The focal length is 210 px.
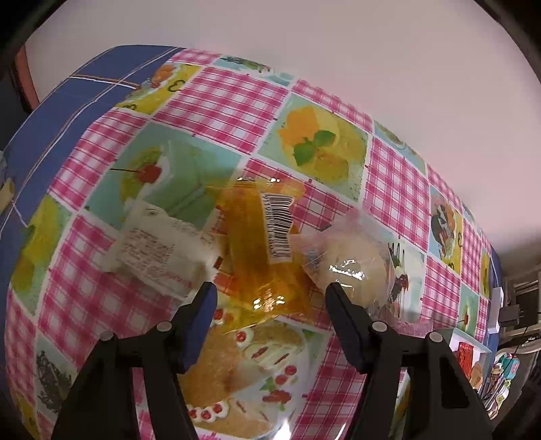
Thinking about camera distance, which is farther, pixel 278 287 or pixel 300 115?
pixel 300 115

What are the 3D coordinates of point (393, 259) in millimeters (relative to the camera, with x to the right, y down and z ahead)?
(132, 28, 192)

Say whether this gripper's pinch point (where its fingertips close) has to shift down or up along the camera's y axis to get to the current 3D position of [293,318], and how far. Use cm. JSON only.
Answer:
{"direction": "down", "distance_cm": 3.1}

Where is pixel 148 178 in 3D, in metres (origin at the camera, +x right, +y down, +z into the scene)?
(-0.103, -0.046, 0.153)

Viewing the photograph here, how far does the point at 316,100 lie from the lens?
0.227m

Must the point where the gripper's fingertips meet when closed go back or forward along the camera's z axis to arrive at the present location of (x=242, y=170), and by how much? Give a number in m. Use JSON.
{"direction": "forward", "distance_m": 0.048}

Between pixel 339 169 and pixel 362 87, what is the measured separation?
147mm

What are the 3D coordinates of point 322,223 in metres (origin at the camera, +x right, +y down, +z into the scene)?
(0.047, -0.008, 0.181)

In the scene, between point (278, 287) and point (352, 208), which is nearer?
point (278, 287)

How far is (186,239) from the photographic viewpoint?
0.130 meters

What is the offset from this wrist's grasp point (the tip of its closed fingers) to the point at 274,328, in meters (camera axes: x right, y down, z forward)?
(0.004, 0.037, 0.013)

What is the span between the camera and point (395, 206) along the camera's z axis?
0.698 ft

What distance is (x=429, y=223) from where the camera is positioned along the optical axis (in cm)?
22.5

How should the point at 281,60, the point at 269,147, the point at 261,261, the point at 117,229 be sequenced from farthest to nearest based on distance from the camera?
1. the point at 281,60
2. the point at 269,147
3. the point at 117,229
4. the point at 261,261

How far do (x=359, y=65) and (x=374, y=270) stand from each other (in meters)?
0.259

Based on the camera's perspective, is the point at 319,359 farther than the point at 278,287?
Yes

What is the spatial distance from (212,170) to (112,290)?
12.9cm

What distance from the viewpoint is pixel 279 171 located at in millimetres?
187

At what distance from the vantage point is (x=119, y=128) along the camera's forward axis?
16.0 centimetres

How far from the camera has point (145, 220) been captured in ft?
0.418

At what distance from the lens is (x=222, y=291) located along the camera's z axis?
0.143m

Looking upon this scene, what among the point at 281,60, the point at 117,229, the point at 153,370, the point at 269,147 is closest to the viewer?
the point at 153,370

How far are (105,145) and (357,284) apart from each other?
0.855 feet

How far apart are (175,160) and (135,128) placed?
0.237 feet

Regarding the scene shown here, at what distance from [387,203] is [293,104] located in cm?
16.1

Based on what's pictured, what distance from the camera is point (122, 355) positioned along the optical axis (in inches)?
2.07

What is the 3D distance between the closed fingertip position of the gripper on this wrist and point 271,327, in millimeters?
38
